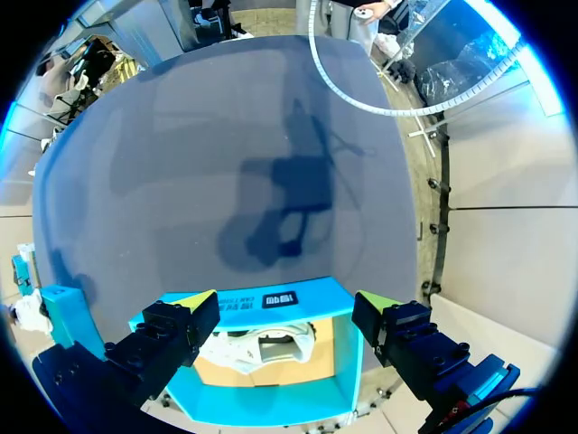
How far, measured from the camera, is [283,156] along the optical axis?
1.168 ft

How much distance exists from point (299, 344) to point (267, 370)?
208 mm

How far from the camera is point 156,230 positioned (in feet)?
1.103

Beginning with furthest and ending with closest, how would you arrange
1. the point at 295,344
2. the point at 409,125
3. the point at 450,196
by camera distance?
the point at 409,125, the point at 450,196, the point at 295,344

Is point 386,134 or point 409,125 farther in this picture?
point 409,125

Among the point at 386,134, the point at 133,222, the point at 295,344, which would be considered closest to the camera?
the point at 295,344

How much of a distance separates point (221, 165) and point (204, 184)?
50mm

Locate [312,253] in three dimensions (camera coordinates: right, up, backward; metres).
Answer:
(0.049, -0.063, -0.364)

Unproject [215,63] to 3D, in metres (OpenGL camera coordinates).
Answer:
(-0.184, 0.400, -0.336)

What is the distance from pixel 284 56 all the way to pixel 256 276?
0.525m

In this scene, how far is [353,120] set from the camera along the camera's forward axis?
1.206ft

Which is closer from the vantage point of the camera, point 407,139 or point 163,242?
point 163,242

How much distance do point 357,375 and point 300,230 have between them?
29.7 centimetres

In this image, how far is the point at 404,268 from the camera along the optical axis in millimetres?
384

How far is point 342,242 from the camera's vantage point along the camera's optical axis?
0.368 meters

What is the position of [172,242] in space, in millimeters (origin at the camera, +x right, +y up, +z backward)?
(-235, -44, -340)

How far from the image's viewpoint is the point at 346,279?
371mm

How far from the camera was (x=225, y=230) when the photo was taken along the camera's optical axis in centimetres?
34.9

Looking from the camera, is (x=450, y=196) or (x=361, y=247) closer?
(x=361, y=247)

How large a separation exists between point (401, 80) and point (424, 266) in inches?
65.33

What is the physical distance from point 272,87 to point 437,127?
5.092 feet

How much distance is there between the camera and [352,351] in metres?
0.258

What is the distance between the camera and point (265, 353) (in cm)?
28.1
